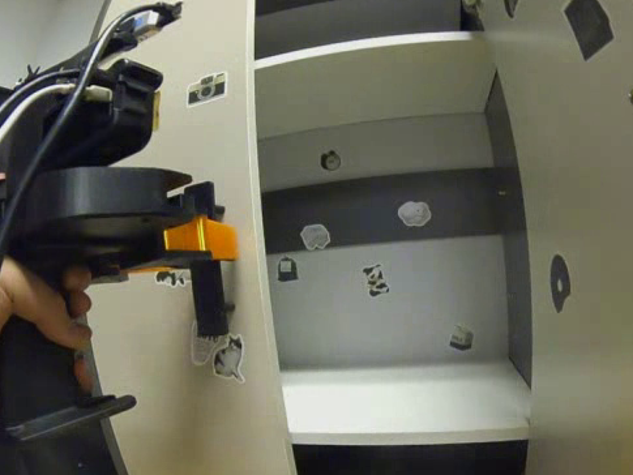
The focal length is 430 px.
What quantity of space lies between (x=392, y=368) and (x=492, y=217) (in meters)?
0.30

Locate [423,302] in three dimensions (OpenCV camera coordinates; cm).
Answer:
(16.6, 11.0, 62.6)

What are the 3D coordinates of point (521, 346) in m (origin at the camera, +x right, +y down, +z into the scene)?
(0.270, 0.152, 0.485)

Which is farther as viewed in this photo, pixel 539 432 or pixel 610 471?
pixel 539 432

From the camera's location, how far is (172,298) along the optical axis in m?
0.40

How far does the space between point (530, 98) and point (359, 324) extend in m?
0.48

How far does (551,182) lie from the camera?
0.821 feet

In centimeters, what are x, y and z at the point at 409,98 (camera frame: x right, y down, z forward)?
(12.8, -23.9, 57.9)

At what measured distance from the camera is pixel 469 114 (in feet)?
2.06

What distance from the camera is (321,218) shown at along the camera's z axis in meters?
0.68

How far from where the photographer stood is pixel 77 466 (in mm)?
894

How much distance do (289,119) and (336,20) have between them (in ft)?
0.69

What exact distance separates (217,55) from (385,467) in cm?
70.1

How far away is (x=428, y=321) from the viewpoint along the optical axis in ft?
2.04

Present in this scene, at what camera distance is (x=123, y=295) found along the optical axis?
1.386 feet

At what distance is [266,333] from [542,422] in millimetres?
258

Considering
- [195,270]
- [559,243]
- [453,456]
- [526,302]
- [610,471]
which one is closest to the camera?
[610,471]

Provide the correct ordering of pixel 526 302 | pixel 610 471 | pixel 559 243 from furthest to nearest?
pixel 526 302 → pixel 559 243 → pixel 610 471

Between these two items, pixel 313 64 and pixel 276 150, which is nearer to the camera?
pixel 313 64

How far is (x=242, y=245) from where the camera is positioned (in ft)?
1.24

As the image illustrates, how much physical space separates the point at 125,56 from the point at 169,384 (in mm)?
446

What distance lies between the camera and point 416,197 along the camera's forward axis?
2.097 ft

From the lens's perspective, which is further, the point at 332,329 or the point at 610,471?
the point at 332,329
